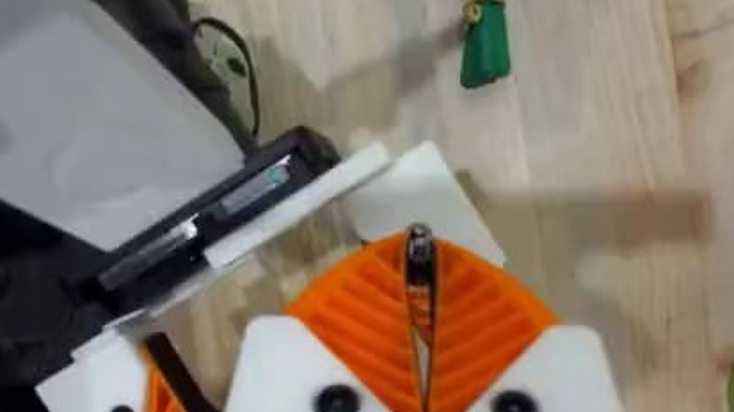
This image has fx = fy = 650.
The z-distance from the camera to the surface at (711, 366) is 15 in.
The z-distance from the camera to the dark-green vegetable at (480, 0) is 15 in.
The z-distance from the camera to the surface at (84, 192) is 8 in.
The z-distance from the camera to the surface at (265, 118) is 17 in.
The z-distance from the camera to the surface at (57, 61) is 7 in.
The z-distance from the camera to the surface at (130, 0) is 9 in.
